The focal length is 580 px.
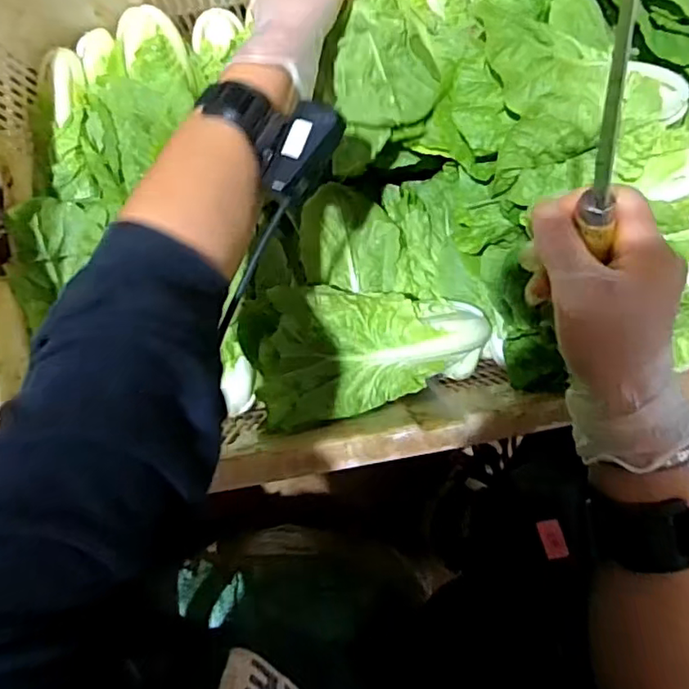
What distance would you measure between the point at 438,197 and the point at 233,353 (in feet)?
0.83

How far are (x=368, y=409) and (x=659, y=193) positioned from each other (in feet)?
0.94

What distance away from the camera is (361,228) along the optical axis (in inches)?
21.53

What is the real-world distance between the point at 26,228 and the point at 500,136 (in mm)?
400

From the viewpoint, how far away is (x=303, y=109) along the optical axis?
0.36 m

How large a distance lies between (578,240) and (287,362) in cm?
28.3

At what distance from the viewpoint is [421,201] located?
1.851 ft

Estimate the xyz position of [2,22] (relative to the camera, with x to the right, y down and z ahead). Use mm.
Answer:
(-302, -286, 490)

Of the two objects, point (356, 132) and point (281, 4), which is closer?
point (281, 4)

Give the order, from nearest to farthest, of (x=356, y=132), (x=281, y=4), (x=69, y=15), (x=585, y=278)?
(x=585, y=278) → (x=281, y=4) → (x=356, y=132) → (x=69, y=15)

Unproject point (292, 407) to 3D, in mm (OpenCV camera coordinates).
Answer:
(-42, 48, 486)

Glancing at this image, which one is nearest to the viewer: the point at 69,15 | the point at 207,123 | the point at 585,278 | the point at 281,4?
the point at 585,278

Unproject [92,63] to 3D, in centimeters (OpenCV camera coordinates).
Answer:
(-25.3, -28.4, 55.7)

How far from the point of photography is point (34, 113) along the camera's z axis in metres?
0.54

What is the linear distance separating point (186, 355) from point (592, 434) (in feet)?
0.69

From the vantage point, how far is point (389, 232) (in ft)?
1.79

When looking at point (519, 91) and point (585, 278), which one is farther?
point (519, 91)

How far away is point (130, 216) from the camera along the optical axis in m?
0.32

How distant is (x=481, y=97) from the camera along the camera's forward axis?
15.53 inches

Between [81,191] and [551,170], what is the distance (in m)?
0.42

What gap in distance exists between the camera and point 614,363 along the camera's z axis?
27.9 centimetres

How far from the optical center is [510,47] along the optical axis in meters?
0.37

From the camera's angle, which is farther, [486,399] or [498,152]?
[486,399]
